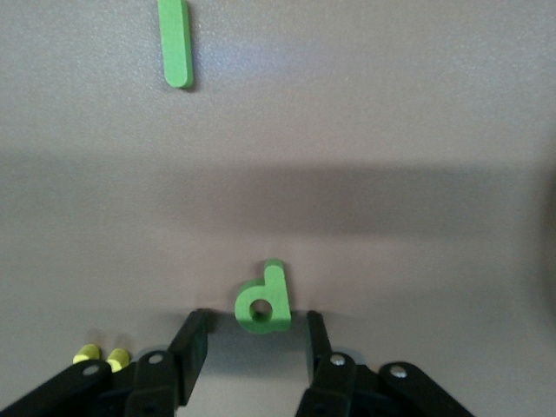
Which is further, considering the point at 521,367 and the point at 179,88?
the point at 521,367

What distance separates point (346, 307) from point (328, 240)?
0.110 ft

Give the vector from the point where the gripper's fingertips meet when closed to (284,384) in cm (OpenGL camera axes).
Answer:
(1.3, -2.6, -0.1)

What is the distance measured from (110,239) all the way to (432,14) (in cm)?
15.9

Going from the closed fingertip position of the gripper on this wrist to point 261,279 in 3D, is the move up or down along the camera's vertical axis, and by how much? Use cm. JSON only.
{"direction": "up", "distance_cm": 2.9}

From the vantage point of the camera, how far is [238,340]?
0.522 ft

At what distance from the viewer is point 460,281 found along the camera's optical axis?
0.149m

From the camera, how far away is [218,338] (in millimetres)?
159

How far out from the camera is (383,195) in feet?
0.462

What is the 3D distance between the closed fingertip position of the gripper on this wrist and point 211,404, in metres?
0.046

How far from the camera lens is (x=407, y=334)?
0.512 ft

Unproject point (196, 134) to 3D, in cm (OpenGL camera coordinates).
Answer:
(-3.4, 3.1, -13.7)

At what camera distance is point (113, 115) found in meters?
0.136

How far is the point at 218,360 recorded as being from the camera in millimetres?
162

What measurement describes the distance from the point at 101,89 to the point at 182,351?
107 millimetres

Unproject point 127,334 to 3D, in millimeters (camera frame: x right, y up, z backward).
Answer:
(-73, -59, -160)

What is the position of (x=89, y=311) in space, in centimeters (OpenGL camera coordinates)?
(-9.0, -4.8, -15.7)

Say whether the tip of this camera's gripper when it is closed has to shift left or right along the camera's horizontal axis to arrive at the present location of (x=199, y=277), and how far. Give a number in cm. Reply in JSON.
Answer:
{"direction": "left", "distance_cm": 2.6}

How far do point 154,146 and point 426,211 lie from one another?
117 mm

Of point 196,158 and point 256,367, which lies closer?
point 196,158

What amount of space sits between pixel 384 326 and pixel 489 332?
0.161 ft

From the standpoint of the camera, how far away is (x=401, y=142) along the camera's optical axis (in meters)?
0.135

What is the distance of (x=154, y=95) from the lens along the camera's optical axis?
13.3 cm

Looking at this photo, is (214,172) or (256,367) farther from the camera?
(256,367)

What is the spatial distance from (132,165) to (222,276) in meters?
0.062
